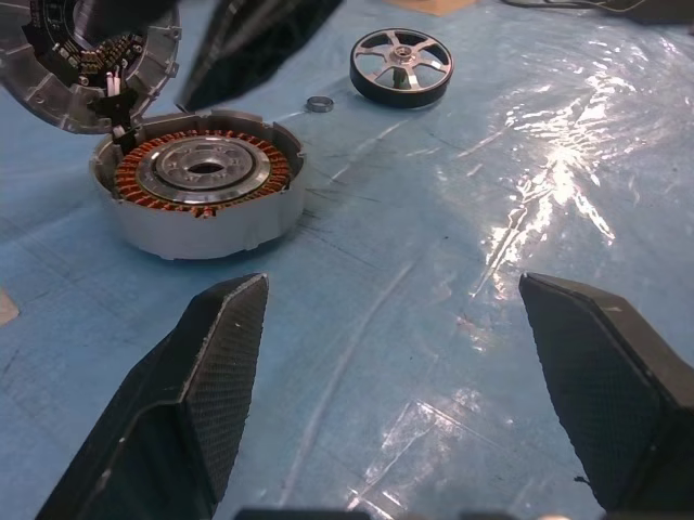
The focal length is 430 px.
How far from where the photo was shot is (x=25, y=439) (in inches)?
5.21

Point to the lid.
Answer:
(77, 49)

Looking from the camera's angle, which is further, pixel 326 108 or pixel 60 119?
pixel 326 108

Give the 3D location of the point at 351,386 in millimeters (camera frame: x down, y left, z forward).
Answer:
(46, -2, 156)

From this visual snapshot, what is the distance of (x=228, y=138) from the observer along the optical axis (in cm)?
21.9

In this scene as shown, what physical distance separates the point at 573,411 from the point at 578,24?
652 millimetres

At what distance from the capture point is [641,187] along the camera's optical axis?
0.279 meters

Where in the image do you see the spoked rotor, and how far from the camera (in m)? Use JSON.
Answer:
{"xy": [402, 67], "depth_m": 0.330}

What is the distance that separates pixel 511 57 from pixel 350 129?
250 mm

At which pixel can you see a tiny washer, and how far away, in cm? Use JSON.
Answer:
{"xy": [319, 104], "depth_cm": 31.8}

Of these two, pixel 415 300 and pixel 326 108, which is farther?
pixel 326 108

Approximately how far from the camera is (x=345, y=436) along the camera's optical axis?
0.468 feet

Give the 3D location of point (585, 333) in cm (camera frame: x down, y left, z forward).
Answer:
(1.3, -4.2, 7.6)

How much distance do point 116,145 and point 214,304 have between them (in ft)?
0.525

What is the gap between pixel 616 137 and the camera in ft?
1.097

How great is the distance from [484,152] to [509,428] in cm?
20.3

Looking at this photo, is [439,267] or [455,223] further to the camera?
[455,223]

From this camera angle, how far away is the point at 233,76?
4.93 inches

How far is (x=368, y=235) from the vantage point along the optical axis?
218 mm

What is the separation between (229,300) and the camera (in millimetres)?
82
